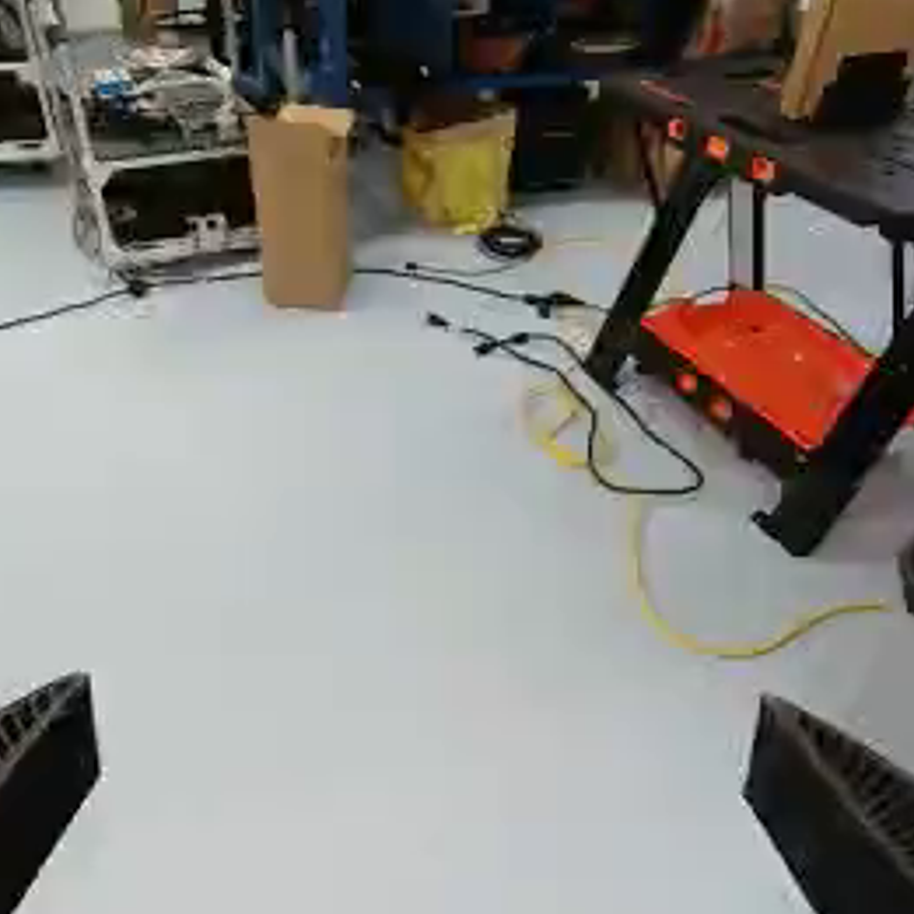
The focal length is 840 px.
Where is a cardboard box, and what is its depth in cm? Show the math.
Location: (299, 152)
Edge pixels: (301, 106), (301, 306)
Span in pixels = 306 - 106 = 200 px
Actual span: about 48.9 cm
Depth = focal length * actual span / span in pixels = 840 * 48.9 / 200 = 205.4 cm
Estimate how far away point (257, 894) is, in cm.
104.8
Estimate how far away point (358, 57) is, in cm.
240.0
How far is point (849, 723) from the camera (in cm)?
112.6
